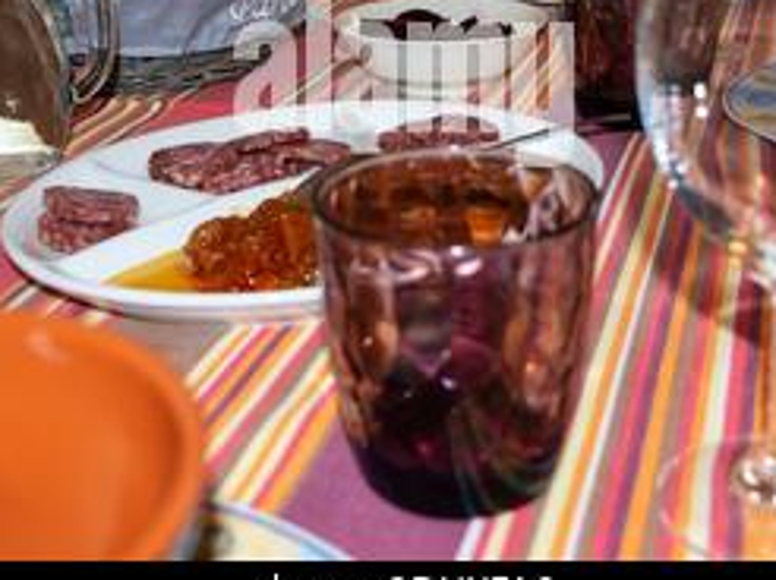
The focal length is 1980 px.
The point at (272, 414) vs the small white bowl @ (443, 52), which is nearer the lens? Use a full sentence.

When the point at (272, 414) and the small white bowl @ (443, 52) are compared by distance to the camera, the closer is the point at (272, 414).

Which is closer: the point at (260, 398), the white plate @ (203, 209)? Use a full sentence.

For the point at (260, 398) versus the white plate @ (203, 209), closer to the camera is the point at (260, 398).

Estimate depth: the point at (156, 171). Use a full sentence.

In this image, the depth of the point at (156, 171) is roughly 94 cm.

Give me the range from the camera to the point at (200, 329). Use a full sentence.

The camera is separated from the point at (200, 329) by 80 cm.

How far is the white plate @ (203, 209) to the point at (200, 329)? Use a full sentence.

The straight-line distance between the white plate @ (203, 209) and the point at (200, 329) is 9 cm.

